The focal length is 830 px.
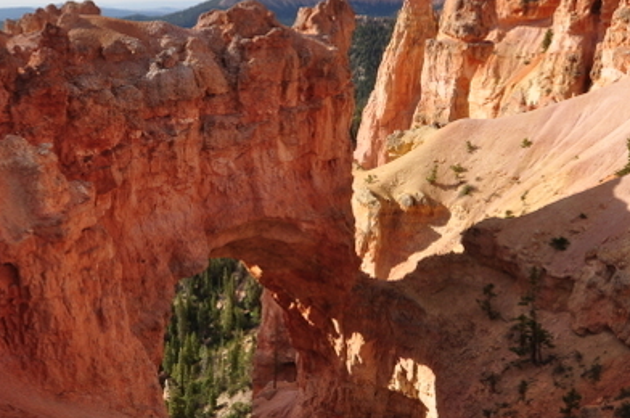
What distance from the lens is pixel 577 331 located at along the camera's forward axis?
37682 millimetres

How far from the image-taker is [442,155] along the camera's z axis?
61.8 m

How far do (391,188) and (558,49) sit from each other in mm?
21286

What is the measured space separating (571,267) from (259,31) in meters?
18.8

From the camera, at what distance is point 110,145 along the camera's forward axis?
31279mm

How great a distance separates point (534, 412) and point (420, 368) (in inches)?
315

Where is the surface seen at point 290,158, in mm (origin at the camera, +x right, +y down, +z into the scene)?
(-1244, -2429, 41005)

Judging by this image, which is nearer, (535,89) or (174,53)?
(174,53)

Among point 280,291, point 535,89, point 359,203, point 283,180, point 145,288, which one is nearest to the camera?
point 145,288

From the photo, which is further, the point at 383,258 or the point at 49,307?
the point at 383,258

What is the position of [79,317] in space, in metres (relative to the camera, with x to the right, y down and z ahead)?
(-7.67, 3.53, 26.59)

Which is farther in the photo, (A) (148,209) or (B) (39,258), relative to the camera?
(A) (148,209)

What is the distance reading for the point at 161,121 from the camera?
33.5 m

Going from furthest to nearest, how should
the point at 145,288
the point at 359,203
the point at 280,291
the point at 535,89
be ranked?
the point at 535,89, the point at 359,203, the point at 280,291, the point at 145,288

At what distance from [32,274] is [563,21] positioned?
186 ft

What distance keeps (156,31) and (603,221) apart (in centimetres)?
2414

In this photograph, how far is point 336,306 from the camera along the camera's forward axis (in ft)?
153

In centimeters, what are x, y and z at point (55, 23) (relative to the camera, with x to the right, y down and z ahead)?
(-1028, -730, 3321)

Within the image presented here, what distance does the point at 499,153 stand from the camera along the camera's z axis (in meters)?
60.5

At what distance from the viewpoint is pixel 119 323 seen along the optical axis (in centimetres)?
2892

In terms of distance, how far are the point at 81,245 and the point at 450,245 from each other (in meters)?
30.1

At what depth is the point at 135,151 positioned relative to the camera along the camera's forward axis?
106 ft

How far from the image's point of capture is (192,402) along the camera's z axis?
64732 mm
